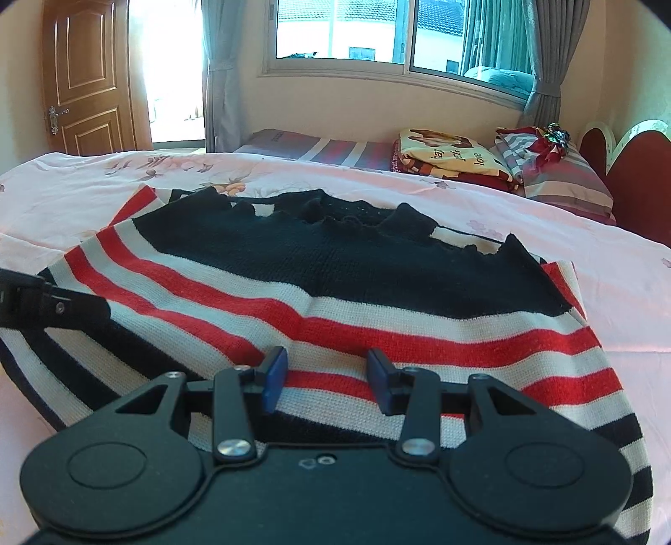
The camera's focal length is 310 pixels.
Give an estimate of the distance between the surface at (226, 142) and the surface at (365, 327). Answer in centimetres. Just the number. 188.8
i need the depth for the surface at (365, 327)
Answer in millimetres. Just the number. 176
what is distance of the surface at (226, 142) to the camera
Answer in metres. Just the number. 1.699
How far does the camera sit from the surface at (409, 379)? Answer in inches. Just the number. 3.9
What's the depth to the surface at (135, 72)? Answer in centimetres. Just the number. 165.4
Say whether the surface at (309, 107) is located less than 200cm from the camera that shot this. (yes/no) Yes
